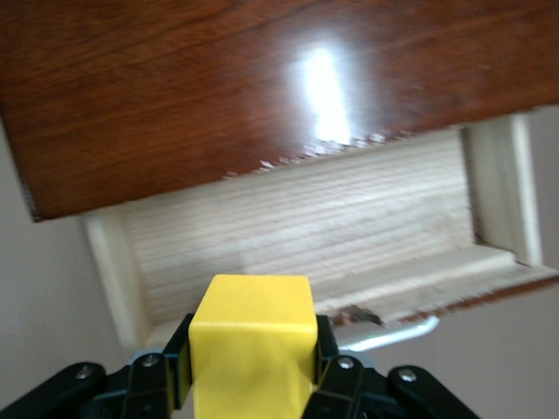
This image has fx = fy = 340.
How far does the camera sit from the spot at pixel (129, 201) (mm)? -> approx. 195 millimeters
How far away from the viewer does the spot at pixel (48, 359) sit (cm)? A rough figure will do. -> approx. 33 centimeters
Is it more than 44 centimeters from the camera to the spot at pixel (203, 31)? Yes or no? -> no
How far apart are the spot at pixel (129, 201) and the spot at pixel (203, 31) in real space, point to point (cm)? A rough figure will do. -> approx. 11 centimeters
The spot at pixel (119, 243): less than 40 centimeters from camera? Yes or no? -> yes
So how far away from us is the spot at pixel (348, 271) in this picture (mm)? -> approx. 300 millimeters
